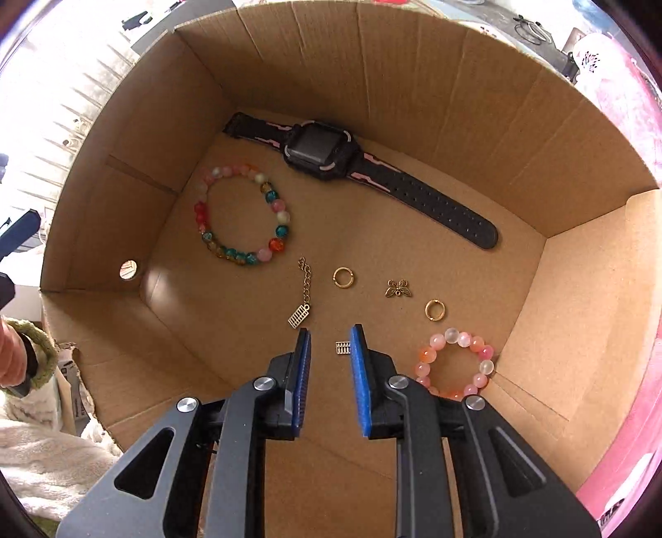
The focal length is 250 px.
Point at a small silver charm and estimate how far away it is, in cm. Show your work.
Position in the image: (302, 313)
Opposite edges: (290, 324), (309, 304)
Apparent size = √((309 - 290)² + (324 - 304)²) = 28 px
Actual size ≈ 1.9 cm
Distance from the camera = focal length · actual size / apparent size = 250 · 1.9 / 28 = 17.0 cm
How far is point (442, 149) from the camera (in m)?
0.131
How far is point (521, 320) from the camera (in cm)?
12.9
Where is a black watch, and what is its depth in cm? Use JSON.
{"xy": [322, 150], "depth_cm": 15.7}
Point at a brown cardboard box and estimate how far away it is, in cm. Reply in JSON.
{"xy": [447, 103], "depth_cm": 9.4}
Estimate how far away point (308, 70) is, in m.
0.116
